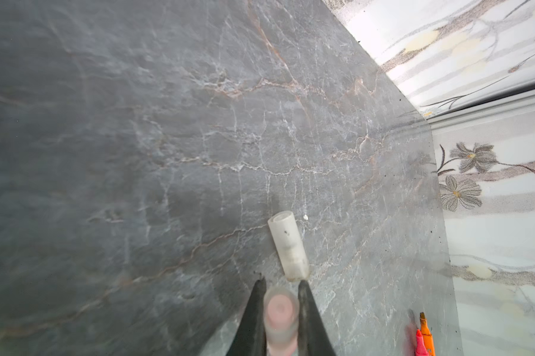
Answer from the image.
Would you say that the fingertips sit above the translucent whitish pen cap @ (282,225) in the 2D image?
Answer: No.
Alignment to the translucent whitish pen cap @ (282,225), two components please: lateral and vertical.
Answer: It needs 0.1 in right and 0.7 in up.
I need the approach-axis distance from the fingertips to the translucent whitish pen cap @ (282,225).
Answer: Close to 0.9 in.
